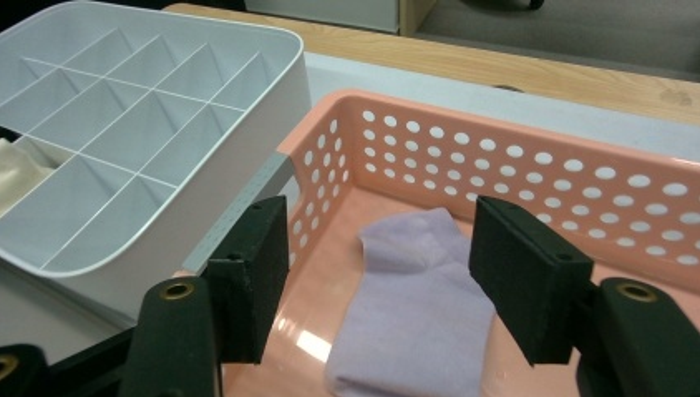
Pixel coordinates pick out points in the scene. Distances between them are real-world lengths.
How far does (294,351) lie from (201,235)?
93mm

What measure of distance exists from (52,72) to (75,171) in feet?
0.479

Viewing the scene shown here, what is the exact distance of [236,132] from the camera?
22.6 centimetres

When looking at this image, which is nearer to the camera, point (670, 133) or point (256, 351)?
point (256, 351)

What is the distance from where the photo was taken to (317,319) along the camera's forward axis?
0.724ft

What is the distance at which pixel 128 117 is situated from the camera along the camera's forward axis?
0.288m

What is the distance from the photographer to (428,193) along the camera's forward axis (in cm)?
25.6

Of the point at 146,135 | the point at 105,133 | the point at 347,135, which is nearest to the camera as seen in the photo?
the point at 347,135

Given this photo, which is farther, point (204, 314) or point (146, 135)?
point (146, 135)

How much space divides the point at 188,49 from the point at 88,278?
26.2cm

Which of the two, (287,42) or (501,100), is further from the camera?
(501,100)

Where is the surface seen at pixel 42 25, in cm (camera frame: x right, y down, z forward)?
(-31.7, -17.8, 36.8)

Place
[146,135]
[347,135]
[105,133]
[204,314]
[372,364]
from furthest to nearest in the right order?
1. [146,135]
2. [105,133]
3. [347,135]
4. [372,364]
5. [204,314]

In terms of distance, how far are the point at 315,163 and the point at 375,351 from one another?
0.370 ft

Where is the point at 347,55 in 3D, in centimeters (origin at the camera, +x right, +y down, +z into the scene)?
(-0.3, -17.3, 43.6)

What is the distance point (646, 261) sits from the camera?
8.31 inches

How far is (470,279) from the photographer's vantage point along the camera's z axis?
214mm

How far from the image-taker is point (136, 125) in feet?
0.969

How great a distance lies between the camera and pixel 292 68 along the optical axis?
26.5cm

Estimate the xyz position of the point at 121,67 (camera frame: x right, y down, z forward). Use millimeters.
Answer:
(-212, -122, 332)

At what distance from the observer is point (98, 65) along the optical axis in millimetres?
369

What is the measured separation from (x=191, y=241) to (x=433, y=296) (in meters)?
0.150

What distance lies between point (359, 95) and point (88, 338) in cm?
23.3
